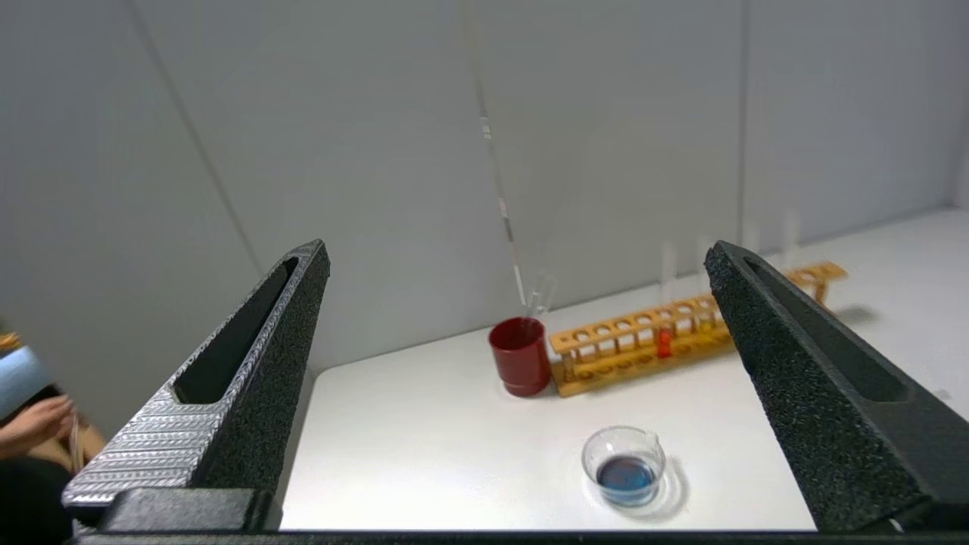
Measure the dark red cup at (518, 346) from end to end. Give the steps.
Actual size: about 11.1 cm
Edge pixels: (514, 318), (525, 395)
Size in the image = sqrt((525 - 514)^2 + (395 - 318)^2) = 78 px
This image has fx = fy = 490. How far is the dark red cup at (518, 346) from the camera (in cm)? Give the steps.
Depth = focal length * actual size / size in the image = 490 * 11.1 / 78 = 69.7 cm
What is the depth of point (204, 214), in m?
0.726
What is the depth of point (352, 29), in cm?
63.4
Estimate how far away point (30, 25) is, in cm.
59.3
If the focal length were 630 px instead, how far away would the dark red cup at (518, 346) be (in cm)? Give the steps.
Depth = focal length * actual size / size in the image = 630 * 11.1 / 78 = 89.7 cm
